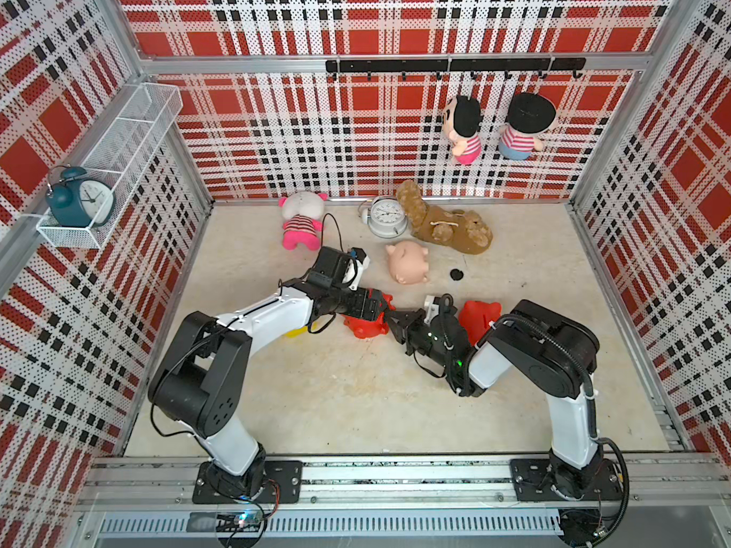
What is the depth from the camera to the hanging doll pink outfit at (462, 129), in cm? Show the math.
Edge pixels: (462, 95), (462, 163)
Actual span: about 16.5 cm
Span in pixels = 163 - 95 = 68 px
Focal length: about 390 px
Distance from the camera = focal length * actual span / span in pixels = 390 * 16.5 / 68 = 94.6 cm
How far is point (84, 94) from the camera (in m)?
0.77
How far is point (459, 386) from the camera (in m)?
0.75
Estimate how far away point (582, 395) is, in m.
0.56
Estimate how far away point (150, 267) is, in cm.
98.5
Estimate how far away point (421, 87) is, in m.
0.99
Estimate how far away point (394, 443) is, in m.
0.80
